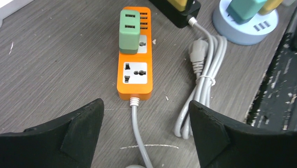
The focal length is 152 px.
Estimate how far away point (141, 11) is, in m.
0.257
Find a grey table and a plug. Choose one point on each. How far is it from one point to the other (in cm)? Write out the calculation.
Grey table: pixel (53, 52), depth ≈ 25.1 cm
Plug: pixel (129, 33), depth ≈ 18.2 cm
Difference in the image plane ≈ 13.7 cm
Depth difference = 25.1 − 18.2 = 6.9 cm
Straight-line distance = √(difference in the image plane² + depth difference²) = √(13.7² + 6.9²) = 15.3 cm
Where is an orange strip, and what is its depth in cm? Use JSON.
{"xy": [135, 90], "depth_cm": 20.3}
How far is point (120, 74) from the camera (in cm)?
21.1
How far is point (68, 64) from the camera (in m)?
0.245
